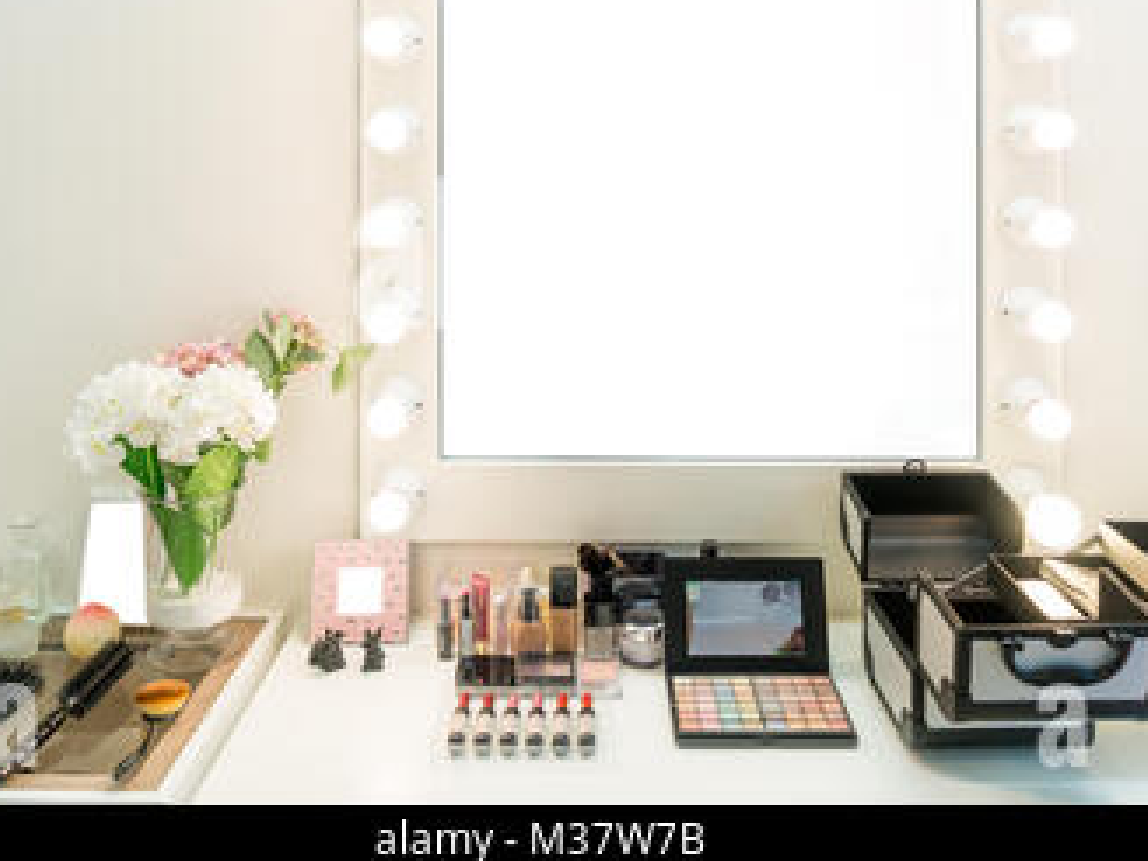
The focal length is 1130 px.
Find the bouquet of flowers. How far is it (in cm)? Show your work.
Position in the image: (197, 425)
Edges: (138, 481), (316, 327)
Apparent span = sqrt((316 - 138)^2 + (481 - 327)^2) = 235 px
Real span: about 23.2 cm
Distance = focal length * real span / apparent span = 1130 * 23.2 / 235 = 111.6 cm
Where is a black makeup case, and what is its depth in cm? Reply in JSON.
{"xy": [985, 617], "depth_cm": 108.7}
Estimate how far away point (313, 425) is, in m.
1.27
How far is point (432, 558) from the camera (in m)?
1.28
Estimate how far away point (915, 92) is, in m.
1.25
